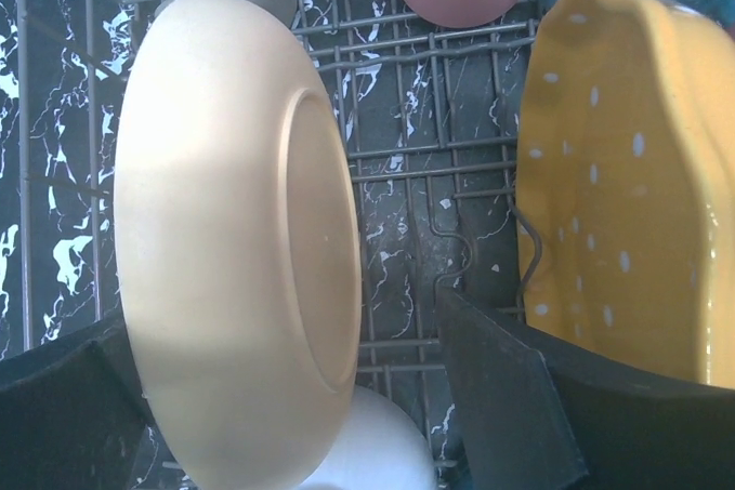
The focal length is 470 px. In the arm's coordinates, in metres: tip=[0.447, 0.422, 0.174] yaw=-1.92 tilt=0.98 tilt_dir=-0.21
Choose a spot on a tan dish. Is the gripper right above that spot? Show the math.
Tan dish: at (237, 249)
Where the gripper would land: (307, 297)
Gap right in the picture: about -0.003 m
Gap up in the picture: about 0.012 m
Picture right, in the arm's axes = (cos(yaw), sin(yaw)) = (cos(-1.92), sin(-1.92)) = (-0.342, -0.940)
Picture up, in the arm's axes = (-sin(yaw), cos(yaw)) = (0.940, -0.342)
Move = gap right * picture right + gap up * picture up = -0.003 * (-0.342, -0.940) + 0.012 * (0.940, -0.342) = (0.012, -0.001) m
New position = tip + move = (0.447, 0.422) + (0.012, -0.001) = (0.459, 0.421) m
Distance to move = sqrt(0.012^2 + (-0.001)^2) = 0.012 m
Lined up (within 0.02 m)? 0.012 < 0.02, so yes
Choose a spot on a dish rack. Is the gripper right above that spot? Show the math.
Dish rack: at (422, 80)
Where the gripper would land: (307, 297)
Gap right in the picture: about 0.044 m
Gap up in the picture: about 0.130 m
Picture right, in the arm's axes = (cos(yaw), sin(yaw)) = (cos(-1.92), sin(-1.92)) = (-0.342, -0.940)
Picture up, in the arm's axes = (-sin(yaw), cos(yaw)) = (0.940, -0.342)
Move = gap right * picture right + gap up * picture up = 0.044 * (-0.342, -0.940) + 0.130 * (0.940, -0.342) = (0.107, -0.086) m
New position = tip + move = (0.447, 0.422) + (0.107, -0.086) = (0.554, 0.336) m
Distance to move = sqrt(0.107^2 + (-0.086)^2) = 0.137 m
Lined up (within 0.02 m)? 0.137 >= 0.02, so no
